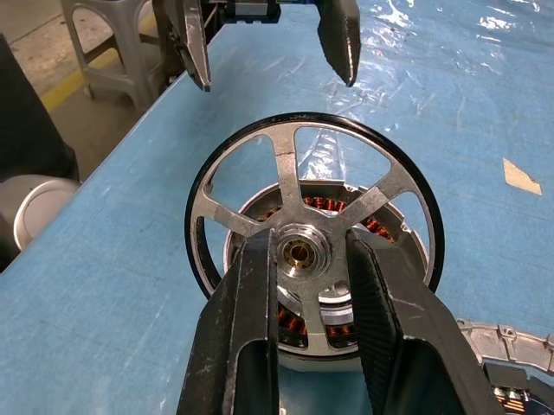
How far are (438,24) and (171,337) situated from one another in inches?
17.71

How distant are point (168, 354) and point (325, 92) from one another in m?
0.242

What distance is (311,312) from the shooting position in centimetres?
10.5

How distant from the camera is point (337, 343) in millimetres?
108

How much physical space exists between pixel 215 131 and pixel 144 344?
15.6cm

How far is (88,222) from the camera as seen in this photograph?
200mm

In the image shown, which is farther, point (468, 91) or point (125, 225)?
point (468, 91)

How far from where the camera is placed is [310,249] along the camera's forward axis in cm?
10.1

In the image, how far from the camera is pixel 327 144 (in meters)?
0.258

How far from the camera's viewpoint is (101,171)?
22.4 centimetres

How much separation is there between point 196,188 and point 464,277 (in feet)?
0.563

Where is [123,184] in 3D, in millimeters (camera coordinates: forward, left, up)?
(218, 97, 17)

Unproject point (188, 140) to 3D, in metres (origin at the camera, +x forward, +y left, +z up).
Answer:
(0.248, 0.062, 0.052)

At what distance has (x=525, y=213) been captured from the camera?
0.235 m

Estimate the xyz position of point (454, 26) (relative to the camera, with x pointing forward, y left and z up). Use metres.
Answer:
(0.409, -0.220, 0.226)

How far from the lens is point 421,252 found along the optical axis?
12.4 cm

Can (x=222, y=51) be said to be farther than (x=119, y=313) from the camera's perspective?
Yes

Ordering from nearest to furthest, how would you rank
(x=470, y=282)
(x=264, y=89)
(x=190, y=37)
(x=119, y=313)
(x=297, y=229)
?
(x=297, y=229)
(x=190, y=37)
(x=119, y=313)
(x=470, y=282)
(x=264, y=89)

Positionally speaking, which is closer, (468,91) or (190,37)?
(190,37)

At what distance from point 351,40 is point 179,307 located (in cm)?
15.8

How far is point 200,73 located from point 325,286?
0.106m

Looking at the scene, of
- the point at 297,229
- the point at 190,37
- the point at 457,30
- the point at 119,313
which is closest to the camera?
the point at 297,229

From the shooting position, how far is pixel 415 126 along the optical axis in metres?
0.283
